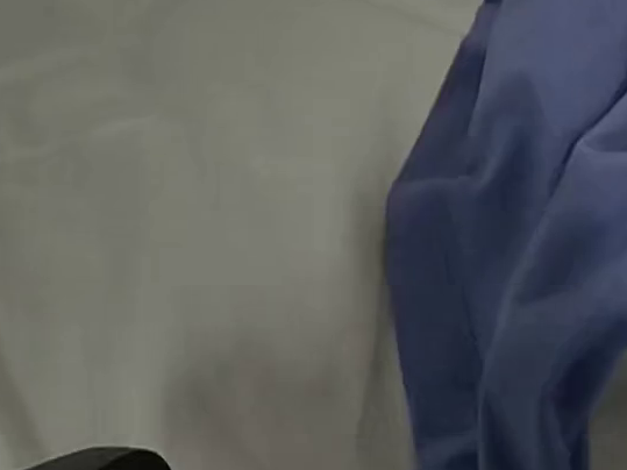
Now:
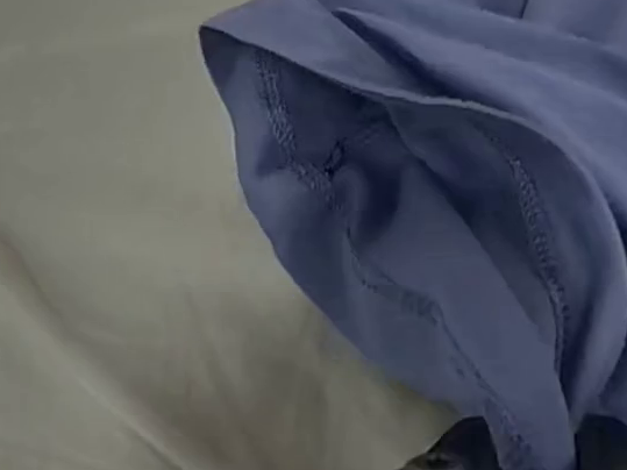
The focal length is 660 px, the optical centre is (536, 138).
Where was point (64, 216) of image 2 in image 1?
out of view
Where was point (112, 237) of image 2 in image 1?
out of view
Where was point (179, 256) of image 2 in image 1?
out of view
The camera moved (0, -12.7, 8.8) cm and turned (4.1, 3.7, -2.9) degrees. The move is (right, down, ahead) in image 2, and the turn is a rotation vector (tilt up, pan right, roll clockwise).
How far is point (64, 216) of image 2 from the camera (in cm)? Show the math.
In image 1: out of view, so can't triangulate
Depth by eye ≈ 17.4 cm
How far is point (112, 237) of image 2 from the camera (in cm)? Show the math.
In image 1: out of view, so can't triangulate
Depth by eye ≈ 17.3 cm
